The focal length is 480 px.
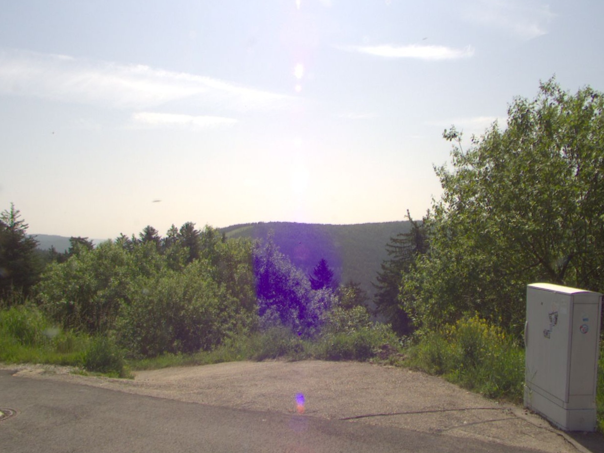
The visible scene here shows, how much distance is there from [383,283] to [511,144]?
165ft

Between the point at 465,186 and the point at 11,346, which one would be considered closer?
the point at 11,346

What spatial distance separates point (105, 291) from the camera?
21646 mm

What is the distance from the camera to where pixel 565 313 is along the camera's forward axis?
466 cm

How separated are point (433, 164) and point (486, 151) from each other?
11.4 feet

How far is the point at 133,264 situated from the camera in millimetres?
23861

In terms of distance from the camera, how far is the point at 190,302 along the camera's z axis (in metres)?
16.7

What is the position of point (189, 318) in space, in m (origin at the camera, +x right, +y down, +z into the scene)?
(-3.55, 2.80, 14.99)

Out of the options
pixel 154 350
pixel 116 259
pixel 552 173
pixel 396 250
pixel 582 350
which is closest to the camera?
pixel 582 350

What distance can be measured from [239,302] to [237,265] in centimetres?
253

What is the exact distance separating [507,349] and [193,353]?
11274 mm

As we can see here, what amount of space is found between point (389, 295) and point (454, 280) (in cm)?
4616

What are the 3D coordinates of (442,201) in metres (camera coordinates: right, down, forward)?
(3.72, -0.61, 12.94)

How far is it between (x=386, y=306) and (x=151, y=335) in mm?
44050

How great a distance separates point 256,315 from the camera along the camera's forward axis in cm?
1584

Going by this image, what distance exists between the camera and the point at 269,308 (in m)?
18.4

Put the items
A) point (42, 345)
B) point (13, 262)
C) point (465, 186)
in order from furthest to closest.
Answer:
point (13, 262) → point (465, 186) → point (42, 345)

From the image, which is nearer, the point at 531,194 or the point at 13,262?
the point at 531,194

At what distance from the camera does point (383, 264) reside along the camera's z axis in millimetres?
64516

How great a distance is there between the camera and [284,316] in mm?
18418

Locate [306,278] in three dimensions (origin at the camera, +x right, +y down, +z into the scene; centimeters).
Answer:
(17, 216, 2051)

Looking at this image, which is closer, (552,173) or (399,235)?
(552,173)

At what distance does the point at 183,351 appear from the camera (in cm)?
1469
